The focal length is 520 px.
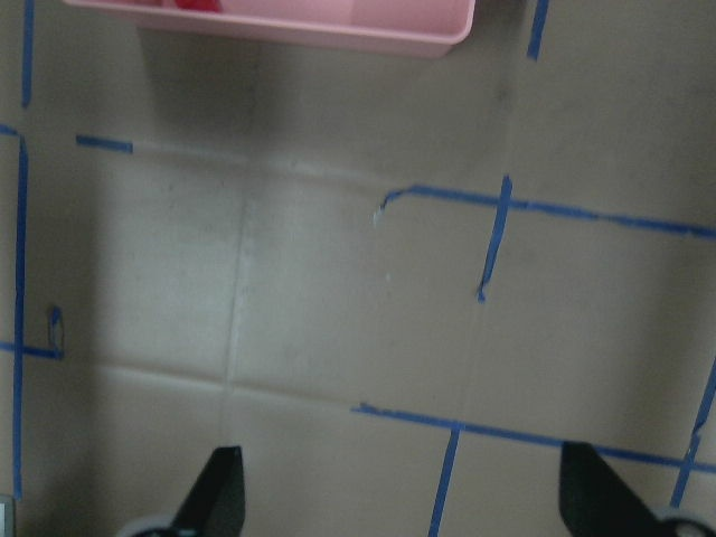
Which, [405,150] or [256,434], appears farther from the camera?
[256,434]

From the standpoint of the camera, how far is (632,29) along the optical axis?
1.510 ft

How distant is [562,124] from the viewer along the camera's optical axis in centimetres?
48.1

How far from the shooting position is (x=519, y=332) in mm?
523

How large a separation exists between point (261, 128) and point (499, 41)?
0.24 meters

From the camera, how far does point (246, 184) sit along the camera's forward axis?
1.701ft

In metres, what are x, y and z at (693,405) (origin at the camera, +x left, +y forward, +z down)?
(-0.335, 0.521, 0.138)

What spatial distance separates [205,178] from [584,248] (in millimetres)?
378

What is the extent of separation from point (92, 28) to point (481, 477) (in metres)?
0.60

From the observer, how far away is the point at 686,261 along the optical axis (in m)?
0.49

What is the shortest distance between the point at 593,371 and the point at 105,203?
0.53 metres

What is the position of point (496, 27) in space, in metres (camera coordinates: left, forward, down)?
(-0.123, 0.471, -0.219)

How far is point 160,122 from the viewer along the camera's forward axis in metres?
0.52

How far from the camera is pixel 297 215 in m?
0.52

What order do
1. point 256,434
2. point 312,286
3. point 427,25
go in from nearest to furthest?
point 427,25 < point 312,286 < point 256,434

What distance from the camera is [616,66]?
0.47 meters

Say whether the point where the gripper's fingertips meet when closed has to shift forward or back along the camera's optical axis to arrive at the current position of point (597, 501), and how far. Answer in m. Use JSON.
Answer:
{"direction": "back", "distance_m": 0.039}

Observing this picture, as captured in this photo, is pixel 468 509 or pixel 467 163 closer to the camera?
pixel 467 163

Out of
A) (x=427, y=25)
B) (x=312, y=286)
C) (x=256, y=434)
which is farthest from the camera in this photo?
(x=256, y=434)

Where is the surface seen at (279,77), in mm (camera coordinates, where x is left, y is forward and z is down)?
(78, 497, -182)

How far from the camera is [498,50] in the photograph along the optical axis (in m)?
0.47

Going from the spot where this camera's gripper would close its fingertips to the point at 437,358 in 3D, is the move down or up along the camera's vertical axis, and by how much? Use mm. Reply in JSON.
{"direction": "down", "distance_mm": 35}

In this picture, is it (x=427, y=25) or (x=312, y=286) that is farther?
(x=312, y=286)

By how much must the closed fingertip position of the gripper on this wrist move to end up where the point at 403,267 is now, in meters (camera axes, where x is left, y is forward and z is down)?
(-0.031, 0.360, -0.058)

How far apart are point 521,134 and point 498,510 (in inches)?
15.54

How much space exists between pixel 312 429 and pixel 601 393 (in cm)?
30.2

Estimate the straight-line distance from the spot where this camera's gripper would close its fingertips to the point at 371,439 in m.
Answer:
0.42
